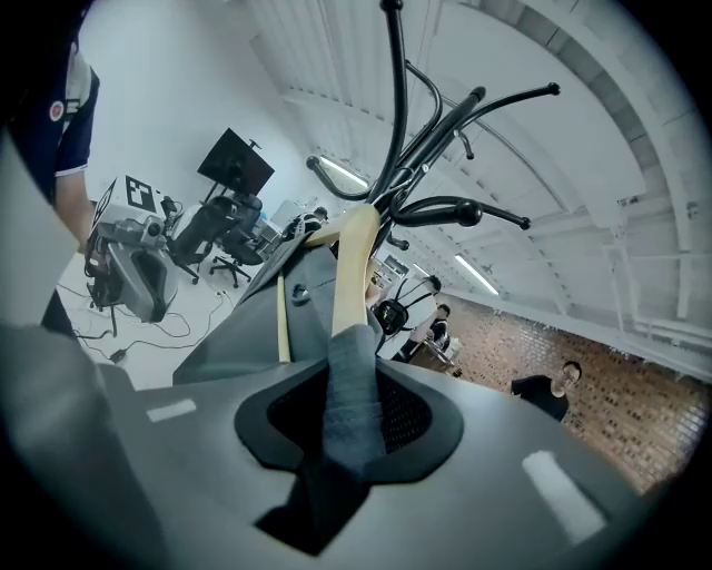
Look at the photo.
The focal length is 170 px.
1. Find the depth of the spot at pixel <348, 157>. I need it in centimetres. Say it as you would aloud.
Three hundred fourteen centimetres.
2. Any idea how far the spot at pixel <454, 346> is from the spot at pixel <461, 331> (centimetres)? Say it as you would aloud.
Sixty-one centimetres.
3. For this image, determine the depth of the spot at pixel <470, 175>. I need it in centimetres. Say it as you would aloud.
One hundred fifty-seven centimetres.
